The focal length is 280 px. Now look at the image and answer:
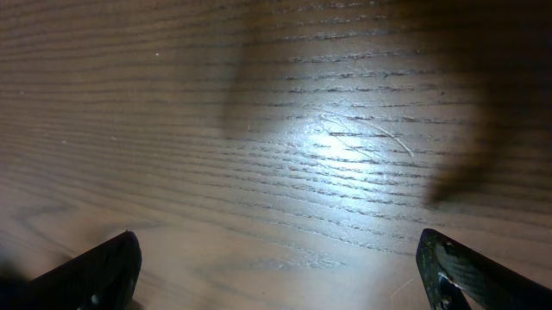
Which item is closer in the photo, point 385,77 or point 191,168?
point 385,77

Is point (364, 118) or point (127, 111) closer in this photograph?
point (364, 118)

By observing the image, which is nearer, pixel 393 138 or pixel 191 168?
pixel 393 138

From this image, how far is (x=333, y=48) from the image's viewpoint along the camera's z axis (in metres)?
0.084

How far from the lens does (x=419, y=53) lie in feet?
0.253

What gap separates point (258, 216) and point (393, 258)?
6.4 centimetres

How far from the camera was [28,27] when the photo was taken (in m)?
0.122

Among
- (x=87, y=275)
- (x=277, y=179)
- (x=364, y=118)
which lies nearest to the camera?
(x=87, y=275)

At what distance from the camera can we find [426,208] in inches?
4.06

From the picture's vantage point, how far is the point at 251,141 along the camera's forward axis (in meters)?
0.114

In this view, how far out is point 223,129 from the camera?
11.5 cm

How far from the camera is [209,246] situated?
168 millimetres

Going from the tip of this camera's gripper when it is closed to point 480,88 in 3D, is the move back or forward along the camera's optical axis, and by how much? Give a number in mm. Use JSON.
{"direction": "back", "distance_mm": 18}

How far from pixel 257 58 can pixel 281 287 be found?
133mm

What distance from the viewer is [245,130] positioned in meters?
0.112

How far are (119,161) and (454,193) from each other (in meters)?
0.158

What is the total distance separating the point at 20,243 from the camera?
0.291m

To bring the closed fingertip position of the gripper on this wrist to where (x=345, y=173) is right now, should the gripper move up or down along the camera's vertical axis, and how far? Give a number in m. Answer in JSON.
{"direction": "up", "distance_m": 0.027}

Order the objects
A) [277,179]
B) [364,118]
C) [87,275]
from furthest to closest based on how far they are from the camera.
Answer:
[277,179] → [364,118] → [87,275]

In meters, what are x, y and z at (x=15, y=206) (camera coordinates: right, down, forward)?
(-0.222, 0.046, 0.239)

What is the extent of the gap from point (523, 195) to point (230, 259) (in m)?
0.141

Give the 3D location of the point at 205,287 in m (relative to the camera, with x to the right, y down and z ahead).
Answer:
(-0.048, 0.096, 0.199)

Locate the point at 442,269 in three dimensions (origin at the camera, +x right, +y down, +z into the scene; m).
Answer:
(0.050, 0.034, 0.081)

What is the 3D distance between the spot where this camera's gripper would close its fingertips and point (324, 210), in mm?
36

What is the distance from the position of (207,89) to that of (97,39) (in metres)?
0.051

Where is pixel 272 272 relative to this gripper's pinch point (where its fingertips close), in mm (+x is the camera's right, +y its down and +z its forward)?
(-1, 34, 66)

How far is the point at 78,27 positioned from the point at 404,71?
0.124 m
